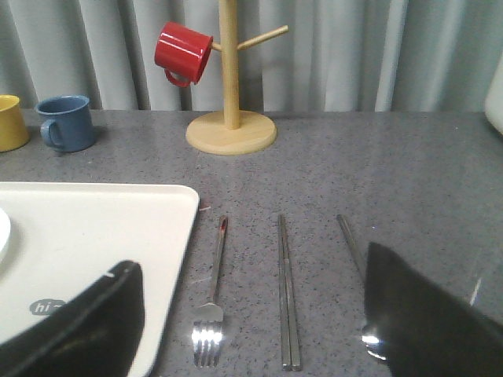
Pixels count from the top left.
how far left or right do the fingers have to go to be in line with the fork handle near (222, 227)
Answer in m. Left: 0.035 m.
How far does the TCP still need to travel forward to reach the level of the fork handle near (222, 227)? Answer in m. 0.291 m.
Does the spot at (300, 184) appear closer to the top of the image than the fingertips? Yes.
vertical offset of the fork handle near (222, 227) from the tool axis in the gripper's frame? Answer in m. Down: 0.133 m.
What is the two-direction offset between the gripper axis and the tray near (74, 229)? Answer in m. Left: 0.201 m and down: 0.135 m.
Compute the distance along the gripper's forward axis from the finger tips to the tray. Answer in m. 0.289 m.
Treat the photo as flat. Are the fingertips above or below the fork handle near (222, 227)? Below.
